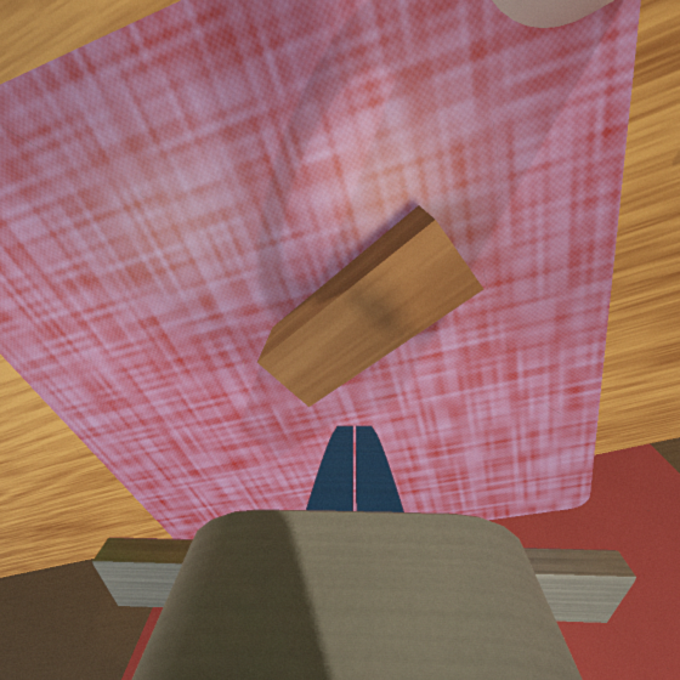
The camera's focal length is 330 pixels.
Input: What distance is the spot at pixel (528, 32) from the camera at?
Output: I'd say 125 millimetres.
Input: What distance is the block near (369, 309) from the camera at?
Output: I'd say 144 millimetres.
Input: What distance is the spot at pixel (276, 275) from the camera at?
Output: I'd say 176 millimetres.
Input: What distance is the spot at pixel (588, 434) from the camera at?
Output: I'd say 224 millimetres.
